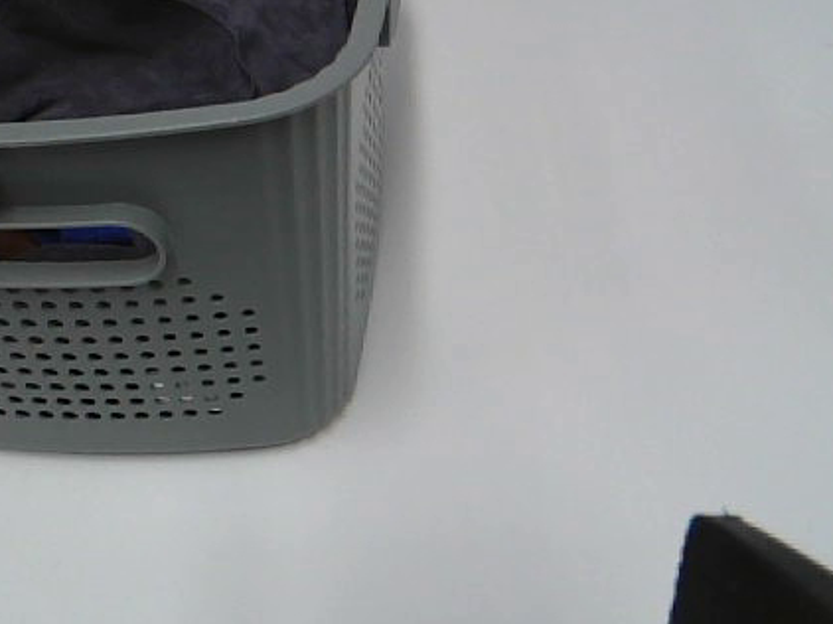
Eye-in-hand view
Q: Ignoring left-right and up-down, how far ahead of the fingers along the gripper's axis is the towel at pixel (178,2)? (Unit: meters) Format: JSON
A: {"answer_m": 0.390}
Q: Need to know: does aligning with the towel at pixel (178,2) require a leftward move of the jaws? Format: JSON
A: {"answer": true}
